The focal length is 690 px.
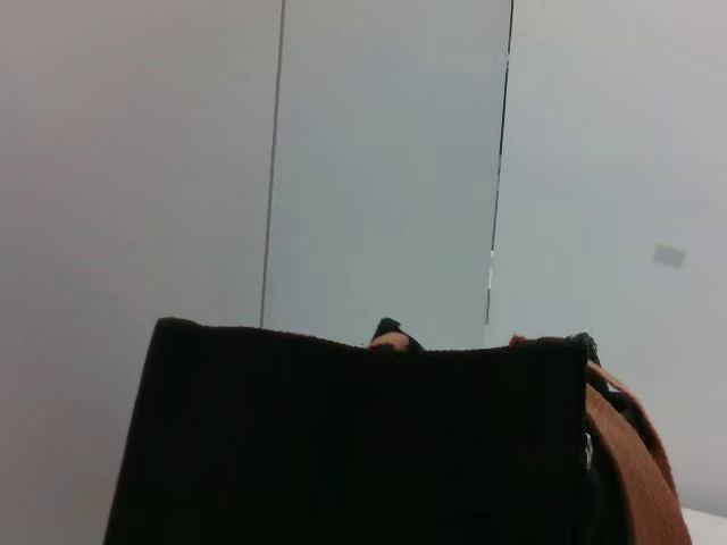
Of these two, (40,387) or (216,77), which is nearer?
(40,387)

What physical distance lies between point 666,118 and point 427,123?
0.910ft

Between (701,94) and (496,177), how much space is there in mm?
238

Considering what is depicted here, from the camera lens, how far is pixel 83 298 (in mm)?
412

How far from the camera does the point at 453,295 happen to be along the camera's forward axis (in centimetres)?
79.6

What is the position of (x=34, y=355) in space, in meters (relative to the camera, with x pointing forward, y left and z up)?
(0.391, 0.180, -0.045)

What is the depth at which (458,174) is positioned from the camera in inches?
30.85

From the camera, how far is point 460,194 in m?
0.79

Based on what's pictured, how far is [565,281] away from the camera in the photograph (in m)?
0.83

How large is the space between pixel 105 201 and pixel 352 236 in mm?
256

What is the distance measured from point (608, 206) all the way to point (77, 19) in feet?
2.01

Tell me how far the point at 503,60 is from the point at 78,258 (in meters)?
0.62

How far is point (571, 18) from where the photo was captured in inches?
33.01

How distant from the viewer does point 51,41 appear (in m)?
0.38

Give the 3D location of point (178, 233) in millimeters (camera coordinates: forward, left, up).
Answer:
(465, 119, 29)

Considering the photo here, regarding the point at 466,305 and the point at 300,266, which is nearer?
the point at 300,266

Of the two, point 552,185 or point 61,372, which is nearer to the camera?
point 61,372

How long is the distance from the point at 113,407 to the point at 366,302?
27.6cm

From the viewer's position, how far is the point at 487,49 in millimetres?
818

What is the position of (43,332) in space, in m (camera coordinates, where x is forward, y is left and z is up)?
(0.394, 0.176, -0.032)

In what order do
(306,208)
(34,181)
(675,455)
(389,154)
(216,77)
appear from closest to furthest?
(34,181)
(216,77)
(306,208)
(389,154)
(675,455)

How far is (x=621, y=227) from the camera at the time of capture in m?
0.80

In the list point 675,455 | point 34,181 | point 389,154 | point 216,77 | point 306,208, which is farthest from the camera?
point 675,455
